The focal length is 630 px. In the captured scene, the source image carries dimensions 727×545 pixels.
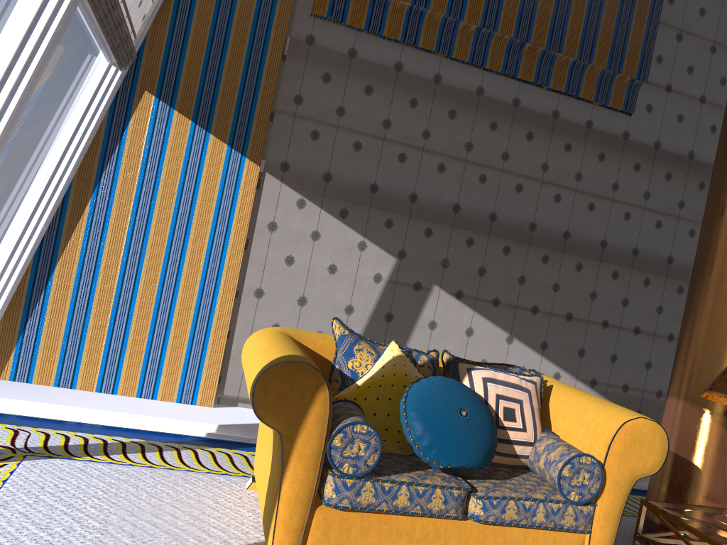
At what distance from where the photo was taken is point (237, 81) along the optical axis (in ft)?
13.9

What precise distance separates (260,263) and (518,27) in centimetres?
256

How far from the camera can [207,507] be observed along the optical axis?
2.88 meters

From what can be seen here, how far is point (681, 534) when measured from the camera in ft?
10.4

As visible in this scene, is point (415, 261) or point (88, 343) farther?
point (415, 261)

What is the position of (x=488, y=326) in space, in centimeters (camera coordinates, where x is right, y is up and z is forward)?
(87, -37, 489)

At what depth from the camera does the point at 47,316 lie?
13.2ft

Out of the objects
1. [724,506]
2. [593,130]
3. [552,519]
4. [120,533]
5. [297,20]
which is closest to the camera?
[120,533]

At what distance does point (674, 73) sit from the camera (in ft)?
17.1

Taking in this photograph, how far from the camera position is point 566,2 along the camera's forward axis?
4.74m

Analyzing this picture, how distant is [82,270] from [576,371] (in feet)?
12.4

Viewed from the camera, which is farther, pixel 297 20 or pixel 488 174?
pixel 488 174

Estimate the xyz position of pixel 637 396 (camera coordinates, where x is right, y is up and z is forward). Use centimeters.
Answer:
(219, -98, 529)

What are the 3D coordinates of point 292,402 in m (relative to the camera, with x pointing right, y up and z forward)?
(-0.31, -0.46, 2.34)

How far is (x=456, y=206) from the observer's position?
476cm

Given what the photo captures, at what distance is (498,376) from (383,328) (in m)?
1.70

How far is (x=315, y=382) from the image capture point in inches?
93.1

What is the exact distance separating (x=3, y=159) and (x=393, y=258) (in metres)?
22.7

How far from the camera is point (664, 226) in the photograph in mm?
5268

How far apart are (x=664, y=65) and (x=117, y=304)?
461 centimetres

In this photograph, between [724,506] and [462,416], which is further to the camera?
[724,506]

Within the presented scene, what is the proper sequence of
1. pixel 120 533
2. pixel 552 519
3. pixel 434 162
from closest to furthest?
pixel 120 533
pixel 552 519
pixel 434 162

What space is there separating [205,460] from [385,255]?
1927 millimetres
